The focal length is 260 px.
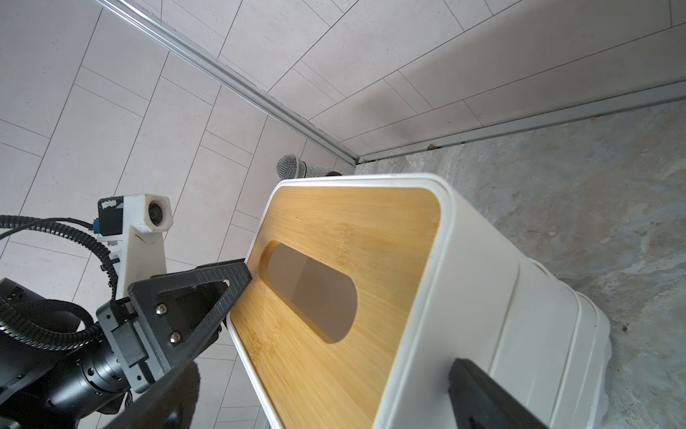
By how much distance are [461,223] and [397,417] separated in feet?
0.195

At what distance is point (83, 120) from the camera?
49.2 centimetres

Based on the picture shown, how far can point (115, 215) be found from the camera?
20.2 centimetres

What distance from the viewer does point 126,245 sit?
0.198 meters

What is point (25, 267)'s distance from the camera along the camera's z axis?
0.452m

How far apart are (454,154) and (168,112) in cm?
65.7

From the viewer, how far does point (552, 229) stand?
407 millimetres

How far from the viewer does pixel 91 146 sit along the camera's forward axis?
50.1 centimetres

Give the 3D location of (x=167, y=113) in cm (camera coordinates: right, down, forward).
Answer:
(-41.5, -21.9, 58.2)

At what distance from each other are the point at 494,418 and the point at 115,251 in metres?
0.268

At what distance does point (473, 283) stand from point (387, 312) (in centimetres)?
3.2

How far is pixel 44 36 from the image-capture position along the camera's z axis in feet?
1.490

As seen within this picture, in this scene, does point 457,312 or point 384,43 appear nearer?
point 457,312

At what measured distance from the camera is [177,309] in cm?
19.1

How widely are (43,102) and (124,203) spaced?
19.81 inches

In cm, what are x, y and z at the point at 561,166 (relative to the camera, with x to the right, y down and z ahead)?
(33.4, -6.8, 42.5)

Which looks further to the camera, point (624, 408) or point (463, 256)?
point (624, 408)

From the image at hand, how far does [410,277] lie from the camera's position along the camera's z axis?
9.1 centimetres

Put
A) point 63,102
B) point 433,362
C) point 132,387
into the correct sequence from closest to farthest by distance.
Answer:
1. point 433,362
2. point 132,387
3. point 63,102

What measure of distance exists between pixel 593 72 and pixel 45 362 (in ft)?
2.181

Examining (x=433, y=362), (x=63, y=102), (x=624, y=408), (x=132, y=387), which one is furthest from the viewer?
(x=63, y=102)

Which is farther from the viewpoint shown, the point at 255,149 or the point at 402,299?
the point at 255,149

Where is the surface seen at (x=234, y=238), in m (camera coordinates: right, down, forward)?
(-0.302, 0.062, 0.686)
